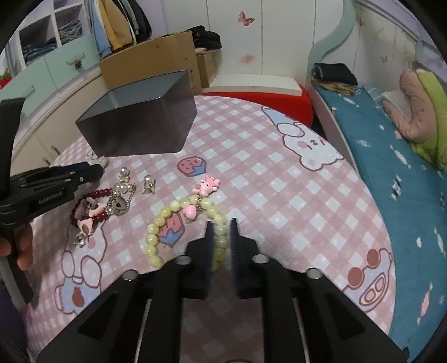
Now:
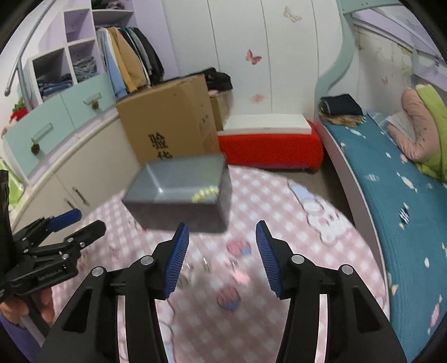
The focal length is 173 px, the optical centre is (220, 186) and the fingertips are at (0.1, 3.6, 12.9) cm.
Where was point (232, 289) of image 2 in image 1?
[175, 215]
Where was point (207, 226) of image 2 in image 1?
[160, 146]
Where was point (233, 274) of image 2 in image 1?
[179, 196]
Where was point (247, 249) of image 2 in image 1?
[202, 166]
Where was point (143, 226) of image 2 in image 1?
[97, 153]
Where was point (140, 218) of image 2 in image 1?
[93, 140]
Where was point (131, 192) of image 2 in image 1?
[89, 112]
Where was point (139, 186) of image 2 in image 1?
[97, 107]
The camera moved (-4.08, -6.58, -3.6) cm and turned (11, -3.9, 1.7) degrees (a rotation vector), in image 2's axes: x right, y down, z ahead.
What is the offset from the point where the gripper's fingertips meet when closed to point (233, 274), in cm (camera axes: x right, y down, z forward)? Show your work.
In image 1: (179, 196)
Lens distortion: too large to triangulate
Depth ≈ 18.5 cm
Right of the camera ≈ 1.6 cm
Down from the camera ≈ 10.5 cm
Offset = (right, down, depth) − fingertips = (1.6, 10.5, 18.5) − (0.1, 3.6, 12.9) = (1.5, 6.9, 5.6) cm
If I closed now, would that point be between the fingertips? no
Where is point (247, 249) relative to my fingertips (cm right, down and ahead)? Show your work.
In image 1: (202, 166)
Lens distortion: too large to triangulate
Depth ≈ 20.7 cm
Right of the camera ≈ 3.5 cm
Down from the camera ≈ 8.0 cm
Offset = (right, down, depth) − fingertips = (3.5, 8.0, 20.7) − (0.1, 3.6, 12.9) = (3.4, 4.4, 7.8) cm
If I closed now, would that point be between the fingertips? no
